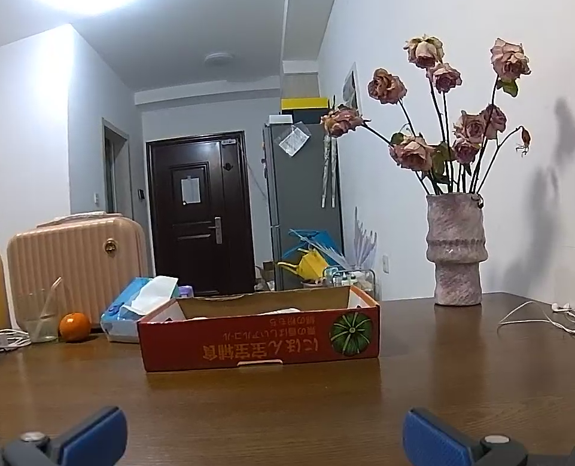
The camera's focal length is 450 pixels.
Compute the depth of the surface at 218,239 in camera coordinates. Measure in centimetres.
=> ~522.0 cm.
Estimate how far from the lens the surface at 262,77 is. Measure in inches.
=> ~194.1 in.
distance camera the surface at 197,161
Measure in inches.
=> ~205.6 in.
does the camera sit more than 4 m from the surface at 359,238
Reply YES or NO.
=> NO.
